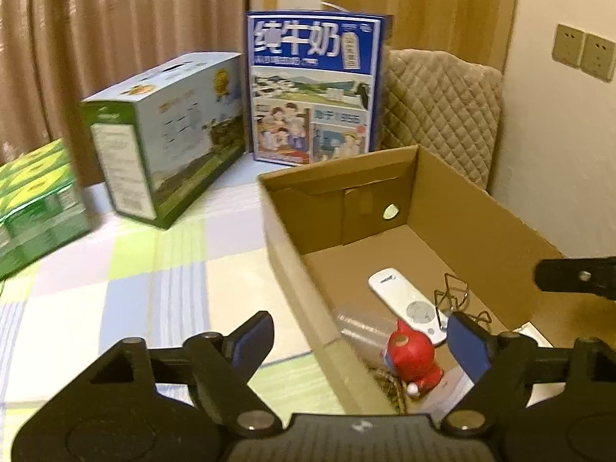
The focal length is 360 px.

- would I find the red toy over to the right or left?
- Right
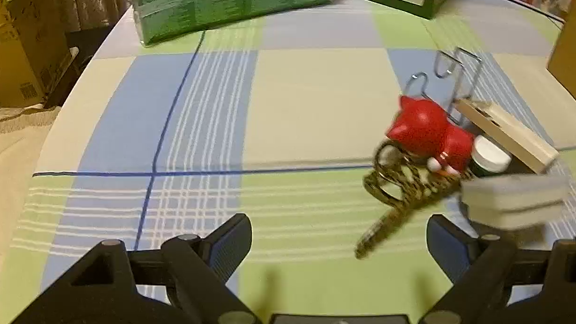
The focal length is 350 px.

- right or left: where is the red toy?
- Right
